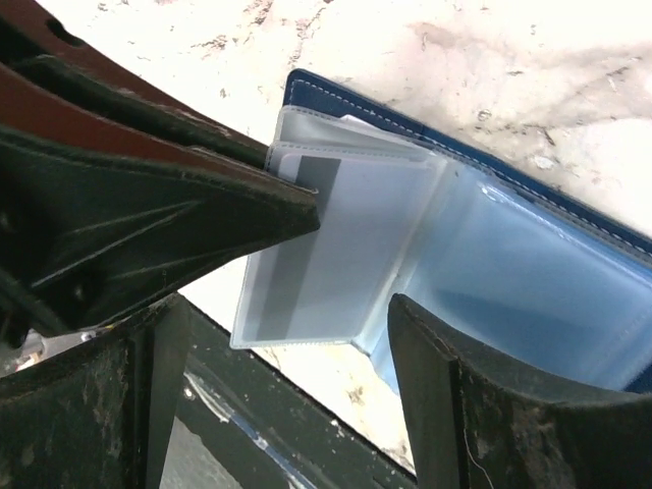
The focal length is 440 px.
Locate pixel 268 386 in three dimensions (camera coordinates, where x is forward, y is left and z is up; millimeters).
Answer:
(270, 36, -87)

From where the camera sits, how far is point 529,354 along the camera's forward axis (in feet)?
0.464

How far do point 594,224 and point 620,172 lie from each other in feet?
0.050

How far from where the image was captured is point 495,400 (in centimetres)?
6.7

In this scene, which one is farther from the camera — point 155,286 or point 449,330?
point 155,286

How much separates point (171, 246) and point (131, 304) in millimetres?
21

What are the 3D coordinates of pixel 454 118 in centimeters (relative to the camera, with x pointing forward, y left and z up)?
(14.8, -4.2, 4.2)

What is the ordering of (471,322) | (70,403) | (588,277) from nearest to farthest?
(70,403), (588,277), (471,322)

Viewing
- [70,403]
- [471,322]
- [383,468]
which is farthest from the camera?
[383,468]

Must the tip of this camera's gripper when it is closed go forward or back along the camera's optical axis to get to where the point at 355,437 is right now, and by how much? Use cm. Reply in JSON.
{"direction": "forward", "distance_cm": 7.9}

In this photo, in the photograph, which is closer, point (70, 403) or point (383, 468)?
point (70, 403)

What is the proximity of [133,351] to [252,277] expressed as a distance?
0.058 metres

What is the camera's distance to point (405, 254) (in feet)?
0.551

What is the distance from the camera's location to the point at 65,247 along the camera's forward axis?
0.364 feet

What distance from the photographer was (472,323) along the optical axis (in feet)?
0.502

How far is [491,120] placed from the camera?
0.141 metres

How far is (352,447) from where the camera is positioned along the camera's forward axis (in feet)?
0.760

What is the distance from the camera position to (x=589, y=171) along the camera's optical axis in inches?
4.99

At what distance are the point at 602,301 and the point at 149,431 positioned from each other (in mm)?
125

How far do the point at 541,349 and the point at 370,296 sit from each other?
6.5 centimetres

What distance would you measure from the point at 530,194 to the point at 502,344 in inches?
1.95

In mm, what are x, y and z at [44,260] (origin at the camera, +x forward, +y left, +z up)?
(109, 72, -4)

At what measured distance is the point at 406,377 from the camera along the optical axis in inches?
4.82

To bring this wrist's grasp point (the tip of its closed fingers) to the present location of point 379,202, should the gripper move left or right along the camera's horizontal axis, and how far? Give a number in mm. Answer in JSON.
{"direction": "right", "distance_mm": 31}

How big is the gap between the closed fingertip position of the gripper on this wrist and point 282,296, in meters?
0.015

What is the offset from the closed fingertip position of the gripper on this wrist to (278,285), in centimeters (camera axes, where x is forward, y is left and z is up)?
(1.0, 0.4, 0.5)
